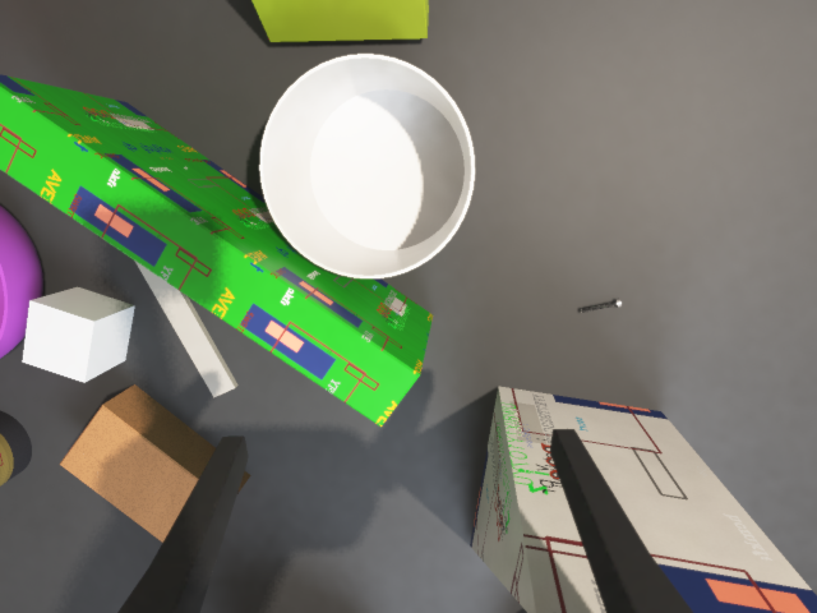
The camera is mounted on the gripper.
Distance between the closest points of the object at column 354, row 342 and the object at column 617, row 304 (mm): 80
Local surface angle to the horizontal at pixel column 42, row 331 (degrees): 0
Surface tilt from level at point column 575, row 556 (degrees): 90
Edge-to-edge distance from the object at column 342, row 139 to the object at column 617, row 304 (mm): 84
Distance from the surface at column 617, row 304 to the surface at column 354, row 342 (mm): 154
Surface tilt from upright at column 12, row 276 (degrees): 1
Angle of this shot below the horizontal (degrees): 75
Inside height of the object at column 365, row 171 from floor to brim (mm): 63
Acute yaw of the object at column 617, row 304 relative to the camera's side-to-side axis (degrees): 14
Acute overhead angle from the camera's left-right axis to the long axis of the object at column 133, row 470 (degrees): 40
